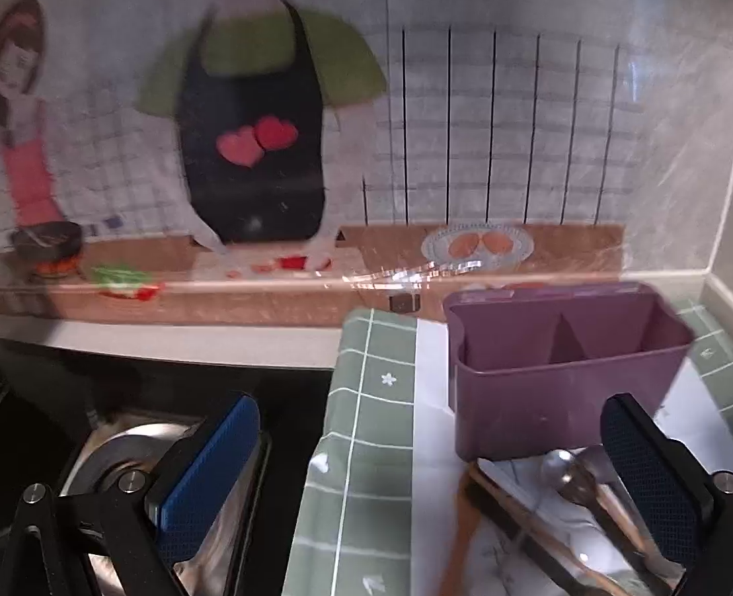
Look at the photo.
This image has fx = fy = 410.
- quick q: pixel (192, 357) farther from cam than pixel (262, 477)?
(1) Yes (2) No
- (1)
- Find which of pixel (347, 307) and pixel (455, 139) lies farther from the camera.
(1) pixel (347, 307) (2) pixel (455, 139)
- (1)
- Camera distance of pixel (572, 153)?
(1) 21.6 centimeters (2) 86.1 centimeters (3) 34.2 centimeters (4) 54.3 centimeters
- (3)
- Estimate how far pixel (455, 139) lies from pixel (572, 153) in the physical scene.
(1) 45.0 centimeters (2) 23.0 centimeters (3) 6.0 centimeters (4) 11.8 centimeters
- (4)
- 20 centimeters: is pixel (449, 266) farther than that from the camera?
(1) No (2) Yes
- (2)
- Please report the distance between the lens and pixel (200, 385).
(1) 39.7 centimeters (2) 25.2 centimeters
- (1)
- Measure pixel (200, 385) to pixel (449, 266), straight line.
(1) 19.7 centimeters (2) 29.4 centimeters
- (2)
